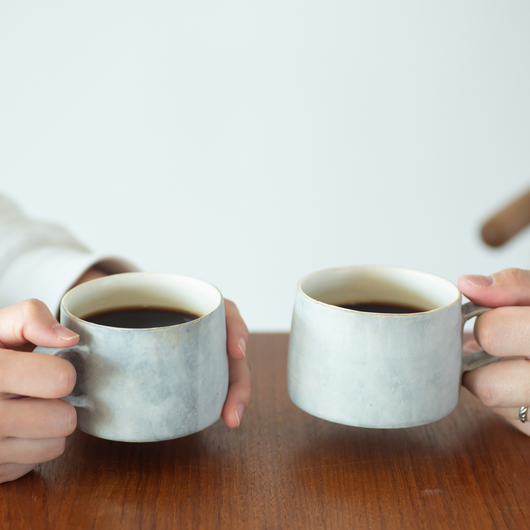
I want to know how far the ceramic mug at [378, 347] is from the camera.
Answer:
about 42.4 cm
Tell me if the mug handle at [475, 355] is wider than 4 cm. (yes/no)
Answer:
no
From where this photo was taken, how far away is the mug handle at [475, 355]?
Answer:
about 48.8 cm
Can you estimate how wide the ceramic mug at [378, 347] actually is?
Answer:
about 8.1 cm
